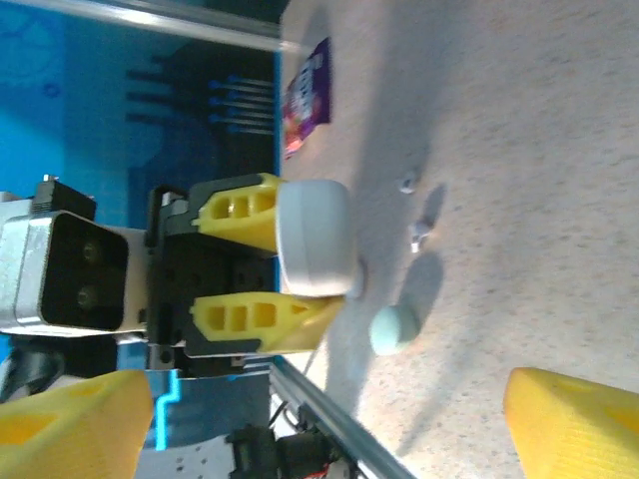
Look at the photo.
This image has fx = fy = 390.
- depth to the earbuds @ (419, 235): 36 cm
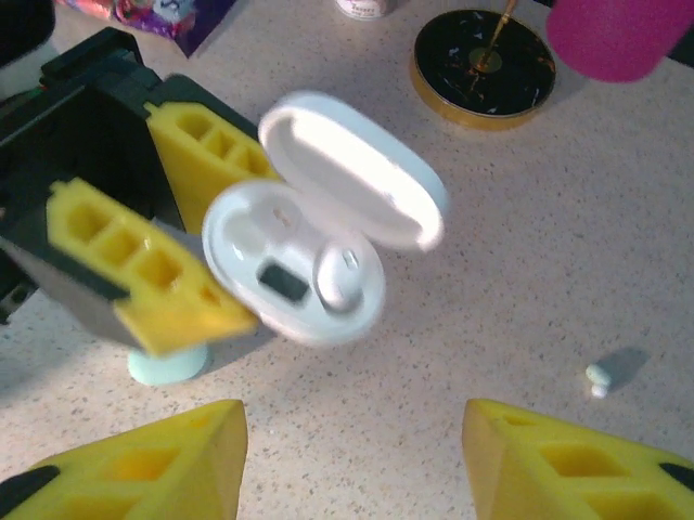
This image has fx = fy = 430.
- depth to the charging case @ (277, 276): 12 cm
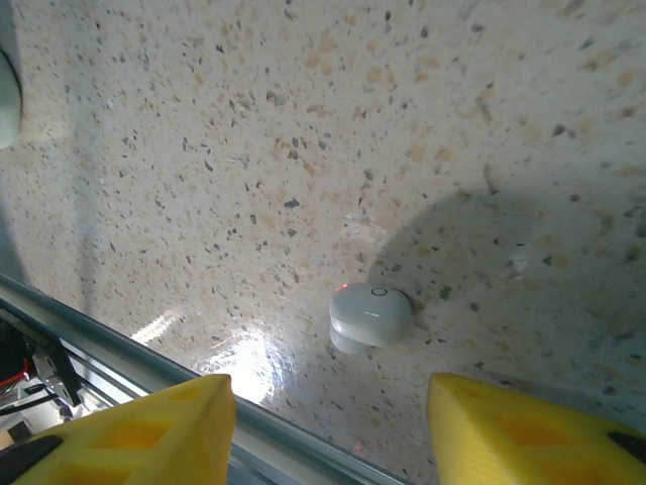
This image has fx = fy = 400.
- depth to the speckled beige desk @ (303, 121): 10 cm
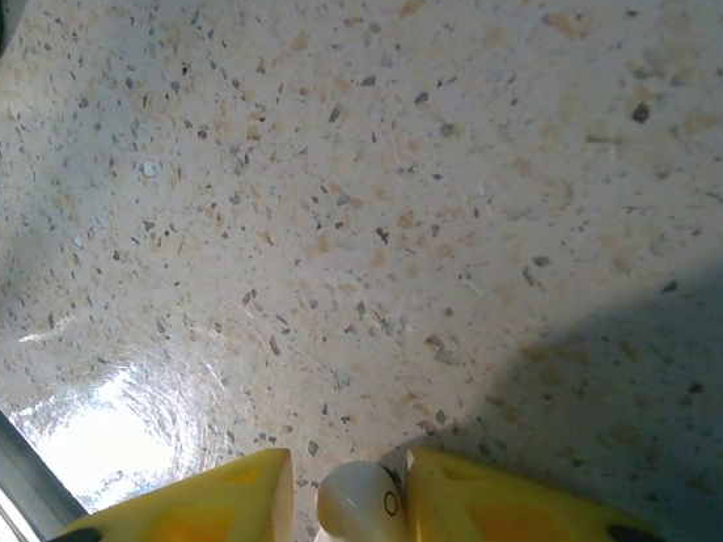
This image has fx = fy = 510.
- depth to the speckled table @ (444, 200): 8 cm
